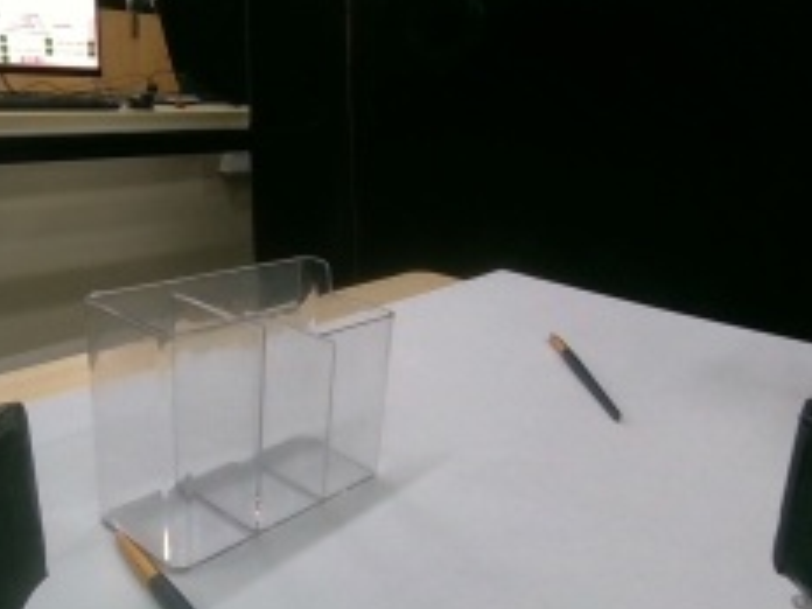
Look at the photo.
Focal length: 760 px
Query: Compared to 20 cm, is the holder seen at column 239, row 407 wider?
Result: no
